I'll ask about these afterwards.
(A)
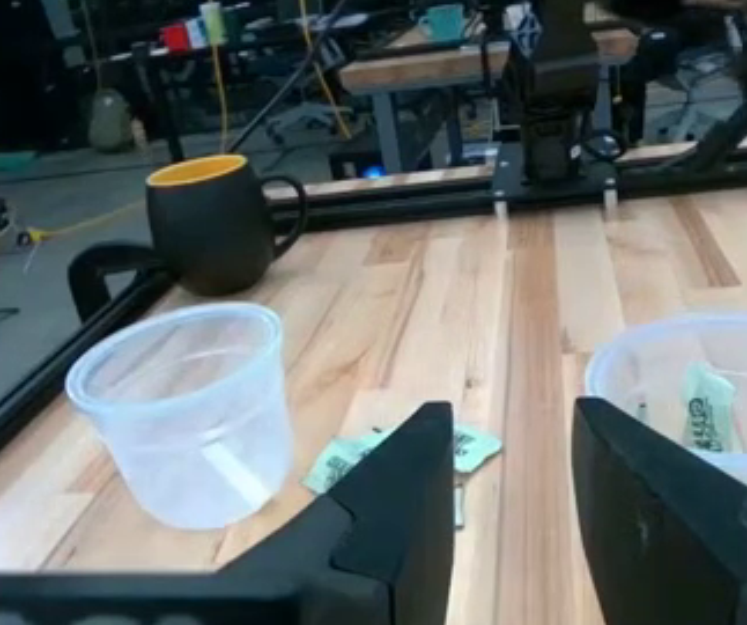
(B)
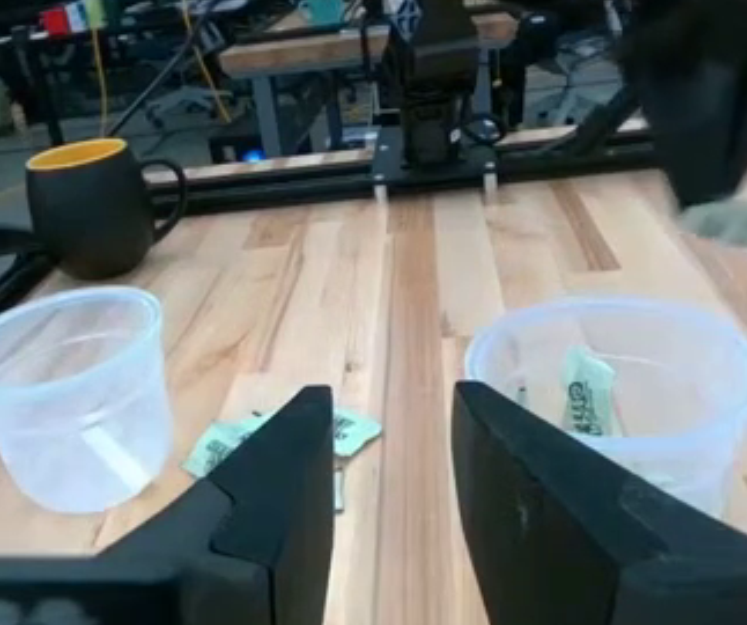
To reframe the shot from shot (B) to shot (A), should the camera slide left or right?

left

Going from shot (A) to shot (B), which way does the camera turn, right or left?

right

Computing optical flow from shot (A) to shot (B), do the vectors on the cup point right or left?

left

